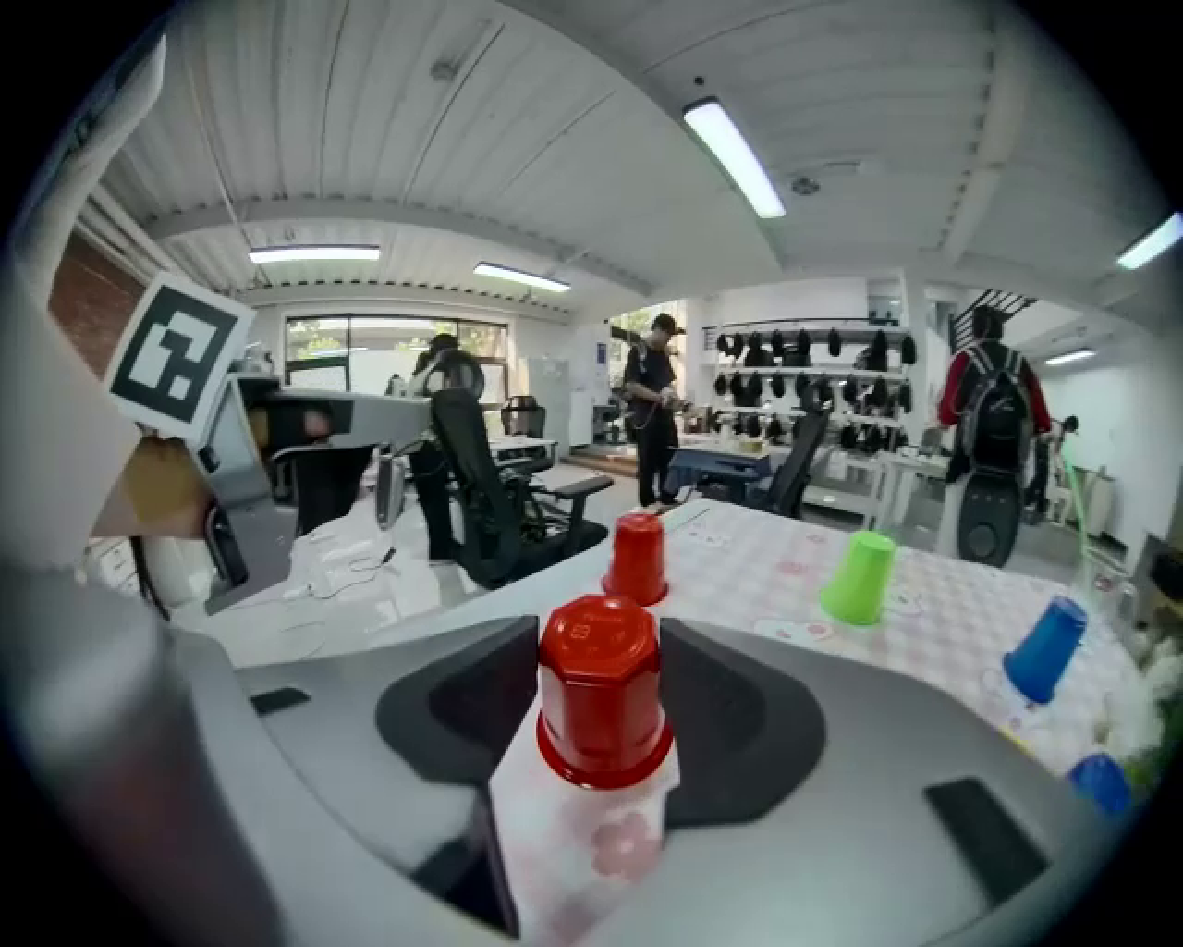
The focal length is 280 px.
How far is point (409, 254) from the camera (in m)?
2.283
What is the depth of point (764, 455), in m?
1.996
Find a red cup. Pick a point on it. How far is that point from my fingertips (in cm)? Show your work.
Where the fingertips would meet: pixel (579, 613), depth ≈ 10.7 cm
Red cup: pixel (634, 578), depth ≈ 25.7 cm
Ahead = object depth - fingertip depth = 25.7 - 10.7 = 15.0 cm
Right of the fingertips ≈ 4.3 cm
Down from the fingertips ≈ 3.8 cm
Straight-line distance = sqrt(ahead^2 + right^2 + down^2) = sqrt(15.0^2 + 4.3^2 + 3.8^2) = 16.1 cm
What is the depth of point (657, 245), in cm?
255.4
